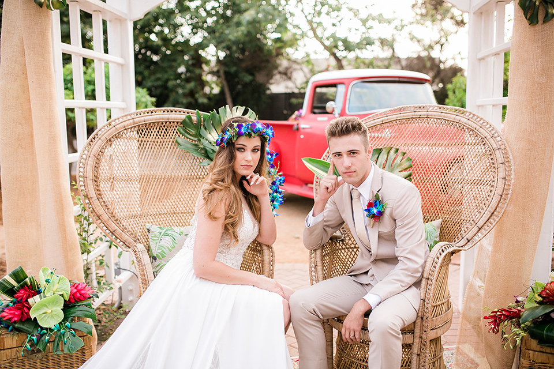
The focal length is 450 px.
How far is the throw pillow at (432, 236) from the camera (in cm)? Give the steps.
Edges: (429, 222), (431, 249)
Actual size ≈ 14.9 cm
Size in pixels = √((431 - 429)² + (249 - 222)²) = 27 px
Depth = focal length · actual size / size in pixels = 450 · 14.9 / 27 = 248.3 cm
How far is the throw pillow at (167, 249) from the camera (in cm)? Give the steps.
Edges: (155, 225), (155, 276)
Actual size ≈ 27.1 cm
Size in pixels = 276 - 225 = 51 px
Depth = focal length · actual size / size in pixels = 450 · 27.1 / 51 = 239.1 cm
